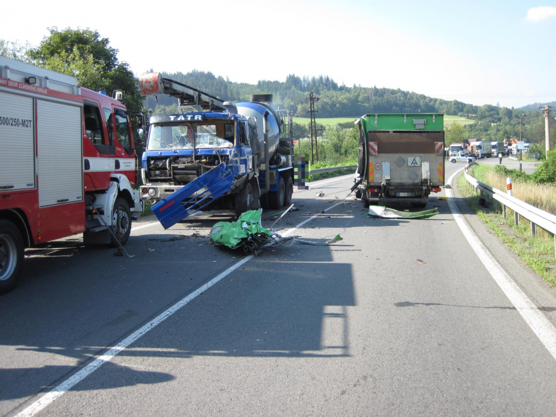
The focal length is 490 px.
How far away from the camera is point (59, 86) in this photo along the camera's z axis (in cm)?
736

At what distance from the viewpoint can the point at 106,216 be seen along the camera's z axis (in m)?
8.73

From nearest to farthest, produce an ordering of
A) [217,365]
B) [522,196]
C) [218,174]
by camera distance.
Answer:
[217,365], [218,174], [522,196]

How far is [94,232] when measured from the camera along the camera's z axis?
8922mm

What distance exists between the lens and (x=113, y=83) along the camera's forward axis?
27.5m

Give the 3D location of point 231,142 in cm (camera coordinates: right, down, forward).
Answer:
(-116, -165, 1221)

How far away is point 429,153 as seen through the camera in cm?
1458

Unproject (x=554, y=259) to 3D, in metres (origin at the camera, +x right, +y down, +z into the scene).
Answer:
(4.37, 0.81, 7.73)

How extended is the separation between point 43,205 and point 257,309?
140 inches

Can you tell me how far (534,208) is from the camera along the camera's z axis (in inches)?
374

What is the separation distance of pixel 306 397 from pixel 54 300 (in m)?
3.88

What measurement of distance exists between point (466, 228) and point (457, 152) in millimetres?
72088

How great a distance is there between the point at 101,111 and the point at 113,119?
0.46 m

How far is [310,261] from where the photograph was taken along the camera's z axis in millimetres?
8180

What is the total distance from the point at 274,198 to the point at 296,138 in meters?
6.84

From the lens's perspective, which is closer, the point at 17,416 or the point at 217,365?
the point at 17,416

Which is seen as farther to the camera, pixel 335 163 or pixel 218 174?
pixel 335 163

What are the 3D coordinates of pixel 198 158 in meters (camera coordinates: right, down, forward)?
(-1.93, -1.22, 11.84)

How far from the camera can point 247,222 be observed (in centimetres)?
952

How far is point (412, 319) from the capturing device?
17.5ft

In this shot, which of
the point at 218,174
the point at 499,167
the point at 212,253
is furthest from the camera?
the point at 499,167

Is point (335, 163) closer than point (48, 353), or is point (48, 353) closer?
point (48, 353)

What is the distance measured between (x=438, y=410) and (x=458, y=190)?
72.6 feet
